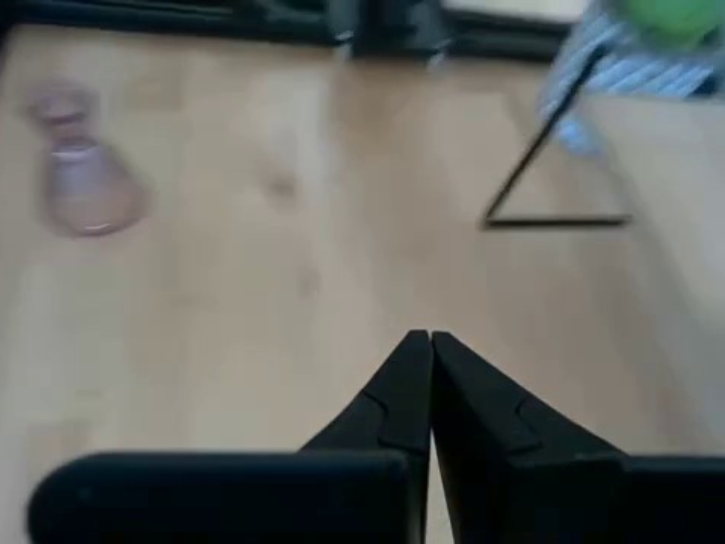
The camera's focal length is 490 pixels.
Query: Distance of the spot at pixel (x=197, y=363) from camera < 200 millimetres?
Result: no
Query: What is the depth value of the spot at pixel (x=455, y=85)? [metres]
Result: 0.530 metres
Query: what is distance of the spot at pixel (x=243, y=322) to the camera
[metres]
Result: 0.339 metres
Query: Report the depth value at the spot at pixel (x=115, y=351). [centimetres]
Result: 31.3 centimetres
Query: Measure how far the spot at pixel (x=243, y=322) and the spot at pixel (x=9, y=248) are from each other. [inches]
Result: 6.4 inches
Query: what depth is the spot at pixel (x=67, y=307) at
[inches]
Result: 12.7 inches
